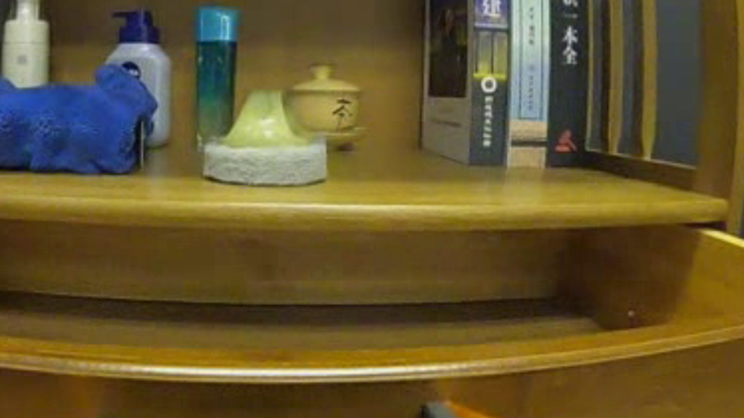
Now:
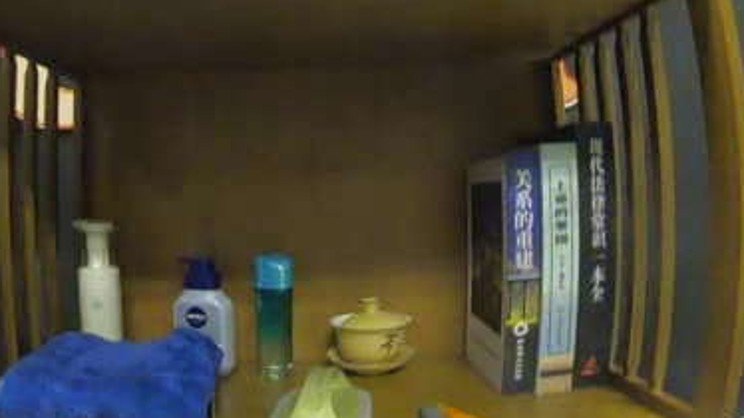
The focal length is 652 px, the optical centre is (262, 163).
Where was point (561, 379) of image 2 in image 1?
[535, 151]
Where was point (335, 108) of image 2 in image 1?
out of view
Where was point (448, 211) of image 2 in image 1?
out of view
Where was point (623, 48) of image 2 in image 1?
out of view
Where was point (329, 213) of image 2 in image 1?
out of view
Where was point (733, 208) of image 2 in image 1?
out of view
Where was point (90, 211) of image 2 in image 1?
out of view
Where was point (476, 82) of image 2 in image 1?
out of view
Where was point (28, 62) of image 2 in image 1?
out of view
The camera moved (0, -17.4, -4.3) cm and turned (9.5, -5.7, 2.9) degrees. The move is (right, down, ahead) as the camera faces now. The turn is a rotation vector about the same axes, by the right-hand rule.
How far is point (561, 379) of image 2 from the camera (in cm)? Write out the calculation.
In image 1: (535, 151)
Lens distortion: too large to triangulate
Depth by eye: about 54.2 cm
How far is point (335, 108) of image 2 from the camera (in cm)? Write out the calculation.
In image 1: out of view, so can't triangulate
Depth by eye: about 76.5 cm
